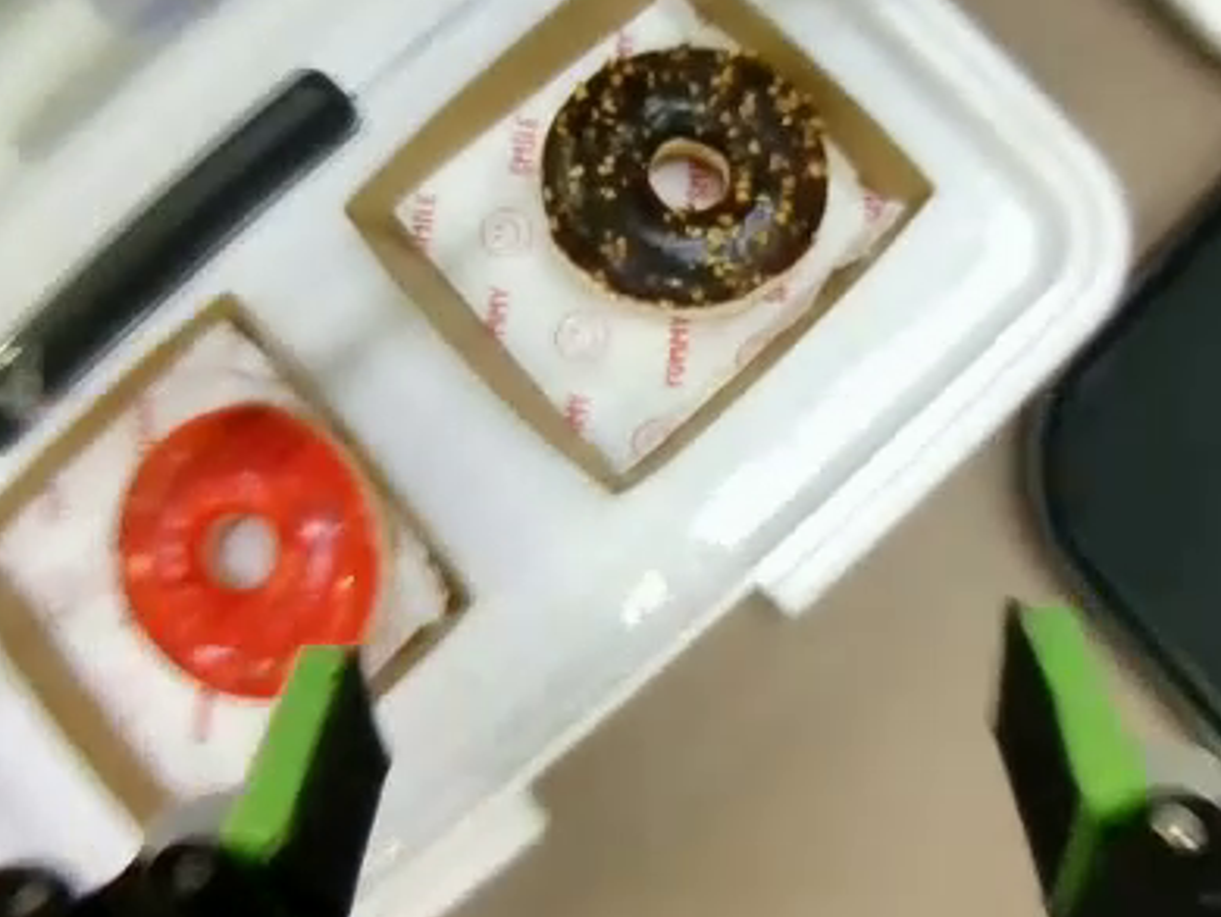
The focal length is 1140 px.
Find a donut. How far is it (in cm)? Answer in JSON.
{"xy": [715, 107], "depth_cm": 35.5}
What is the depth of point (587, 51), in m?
0.382
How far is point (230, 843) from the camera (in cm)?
9.6
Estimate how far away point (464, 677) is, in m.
0.355
